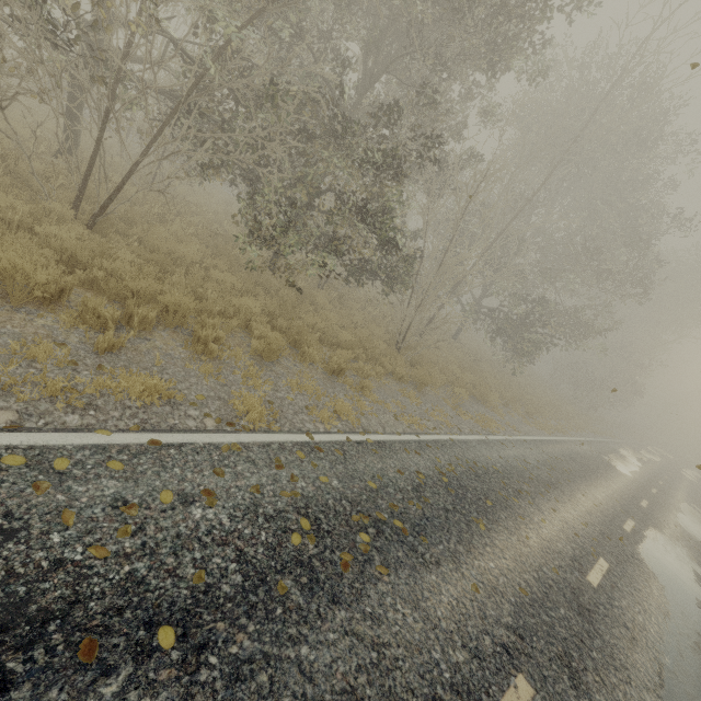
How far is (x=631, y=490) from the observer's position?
14.5 meters

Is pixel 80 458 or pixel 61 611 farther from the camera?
pixel 80 458

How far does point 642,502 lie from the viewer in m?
13.6

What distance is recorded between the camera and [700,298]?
29.5 meters

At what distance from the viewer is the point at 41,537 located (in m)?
2.50

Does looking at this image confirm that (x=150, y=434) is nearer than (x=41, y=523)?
No

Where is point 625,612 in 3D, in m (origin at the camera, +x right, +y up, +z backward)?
(4.64, -4.42, -5.90)

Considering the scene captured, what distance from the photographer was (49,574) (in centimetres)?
235

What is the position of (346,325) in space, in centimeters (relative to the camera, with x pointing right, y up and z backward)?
(-14, 91, -1291)

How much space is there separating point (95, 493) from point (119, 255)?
5945 millimetres

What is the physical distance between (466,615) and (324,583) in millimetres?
1828

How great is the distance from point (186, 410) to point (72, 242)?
14.1ft

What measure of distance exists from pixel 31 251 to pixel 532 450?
1357 cm

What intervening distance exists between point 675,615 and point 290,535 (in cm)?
837

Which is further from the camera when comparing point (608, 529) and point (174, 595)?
point (608, 529)

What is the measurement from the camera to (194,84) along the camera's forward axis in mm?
7180

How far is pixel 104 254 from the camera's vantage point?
6559 millimetres

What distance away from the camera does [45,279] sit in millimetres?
4914

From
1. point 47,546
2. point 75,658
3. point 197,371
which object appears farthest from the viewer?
point 197,371

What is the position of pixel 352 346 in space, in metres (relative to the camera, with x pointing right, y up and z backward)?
(0.05, 0.11, -9.94)

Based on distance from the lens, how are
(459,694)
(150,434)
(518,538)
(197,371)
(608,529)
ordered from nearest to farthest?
1. (459,694)
2. (150,434)
3. (197,371)
4. (518,538)
5. (608,529)

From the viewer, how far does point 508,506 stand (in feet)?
22.8
